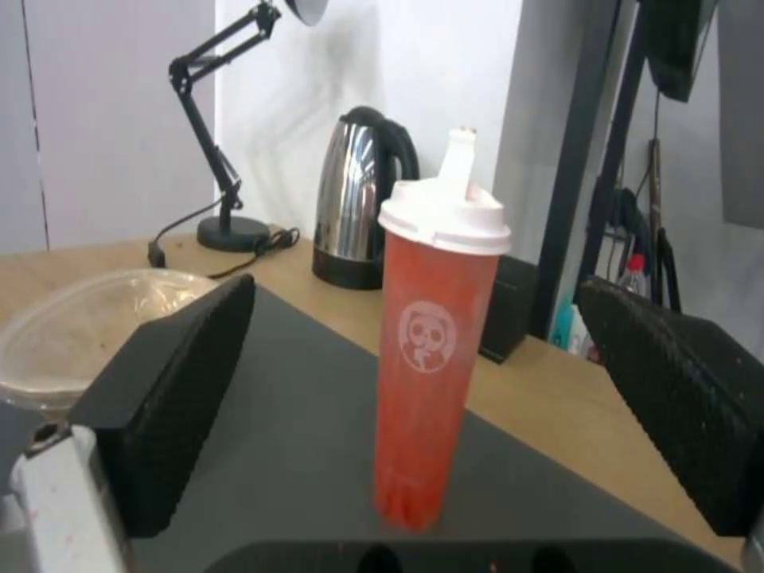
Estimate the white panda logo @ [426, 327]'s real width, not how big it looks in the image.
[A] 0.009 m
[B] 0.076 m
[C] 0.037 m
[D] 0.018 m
C
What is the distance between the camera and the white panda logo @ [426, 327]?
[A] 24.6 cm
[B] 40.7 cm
A
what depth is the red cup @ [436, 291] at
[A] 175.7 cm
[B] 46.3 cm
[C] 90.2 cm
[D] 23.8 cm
D
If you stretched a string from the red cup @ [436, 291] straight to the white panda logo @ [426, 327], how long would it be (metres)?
0.020 m
